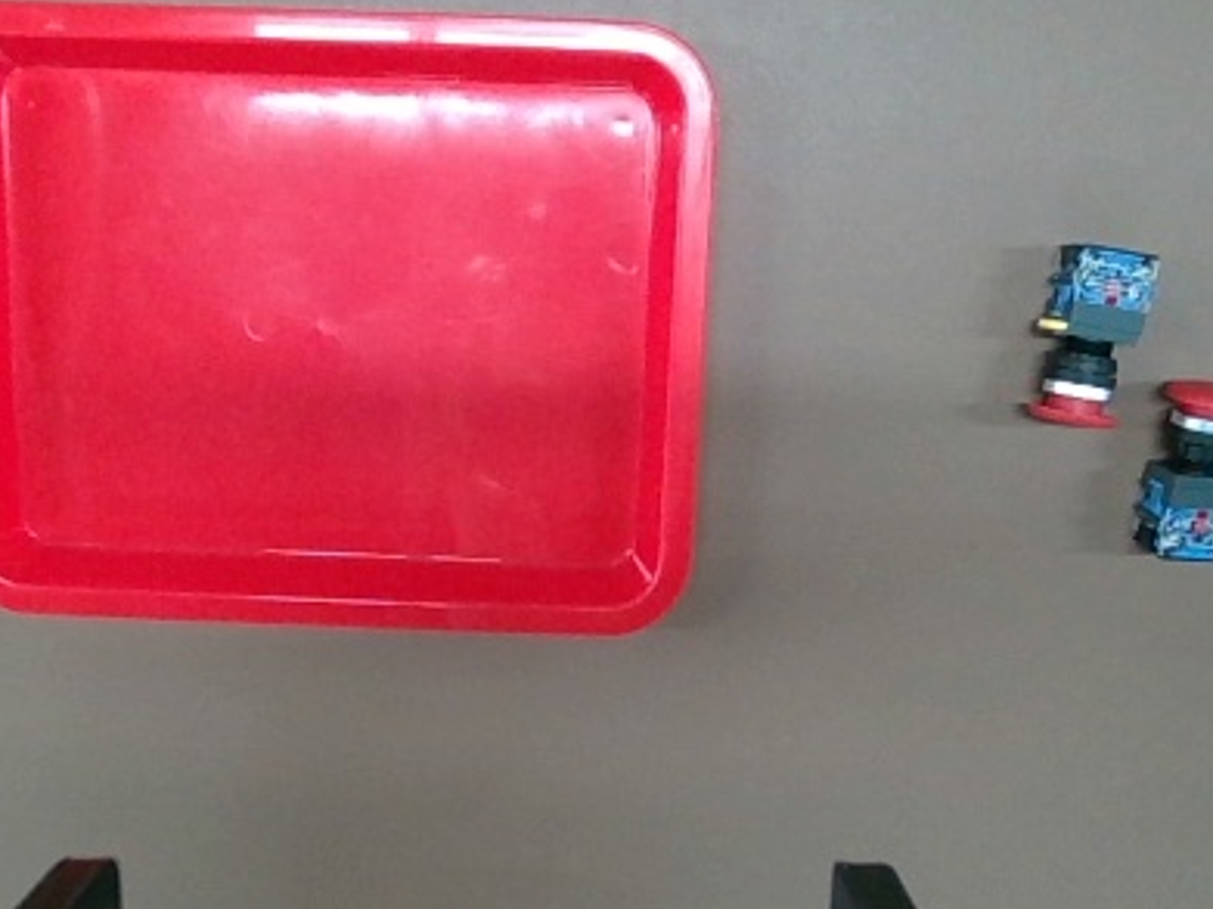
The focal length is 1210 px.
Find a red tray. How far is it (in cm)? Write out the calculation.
Position in the image: (321, 299)
Endpoints: (296, 622), (319, 14)
Span in the image = √((319 − 296)² + (622 − 14)²) = 608 px
Actual span ≈ 26.2 cm
Depth = focal length × actual span ÷ span in the image = 1210 × 26.2 ÷ 608 = 52.1 cm
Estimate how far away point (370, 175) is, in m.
0.529
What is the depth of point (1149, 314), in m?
0.544
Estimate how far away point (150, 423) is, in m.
0.552
